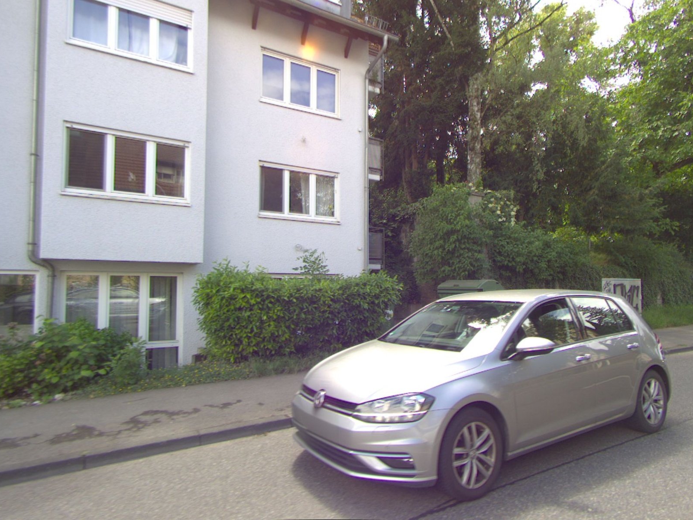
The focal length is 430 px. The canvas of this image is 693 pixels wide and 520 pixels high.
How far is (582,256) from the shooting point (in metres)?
13.6

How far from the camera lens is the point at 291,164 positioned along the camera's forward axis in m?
10.4

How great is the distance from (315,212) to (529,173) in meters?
8.22

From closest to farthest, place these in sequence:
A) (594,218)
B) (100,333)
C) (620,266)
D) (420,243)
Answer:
(100,333) < (420,243) < (594,218) < (620,266)

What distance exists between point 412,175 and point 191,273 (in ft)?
34.1

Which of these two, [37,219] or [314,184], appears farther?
[314,184]

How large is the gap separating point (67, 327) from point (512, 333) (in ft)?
21.4

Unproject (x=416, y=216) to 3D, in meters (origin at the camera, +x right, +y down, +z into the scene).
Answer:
(2.37, -1.40, 14.50)

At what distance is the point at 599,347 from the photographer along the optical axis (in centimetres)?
403

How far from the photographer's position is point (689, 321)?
14070 mm

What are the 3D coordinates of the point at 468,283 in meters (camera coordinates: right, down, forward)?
(2.89, 0.53, 10.23)

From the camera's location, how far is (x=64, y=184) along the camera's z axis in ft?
24.5

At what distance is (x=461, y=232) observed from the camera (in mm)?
11113

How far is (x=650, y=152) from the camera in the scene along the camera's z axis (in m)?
15.1

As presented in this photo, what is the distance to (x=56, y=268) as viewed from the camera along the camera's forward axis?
7.72 meters

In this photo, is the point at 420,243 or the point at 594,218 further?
the point at 594,218

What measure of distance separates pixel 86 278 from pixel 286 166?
16.1 feet

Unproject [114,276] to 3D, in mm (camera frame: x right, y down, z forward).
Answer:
(-4741, 321, 8544)

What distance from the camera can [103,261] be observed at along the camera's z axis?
815 centimetres

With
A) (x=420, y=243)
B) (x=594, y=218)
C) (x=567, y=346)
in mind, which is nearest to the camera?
(x=567, y=346)

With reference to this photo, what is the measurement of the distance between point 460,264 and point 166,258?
23.5 ft

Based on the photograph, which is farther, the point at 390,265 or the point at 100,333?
the point at 390,265

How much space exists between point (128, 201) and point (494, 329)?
22.4 feet
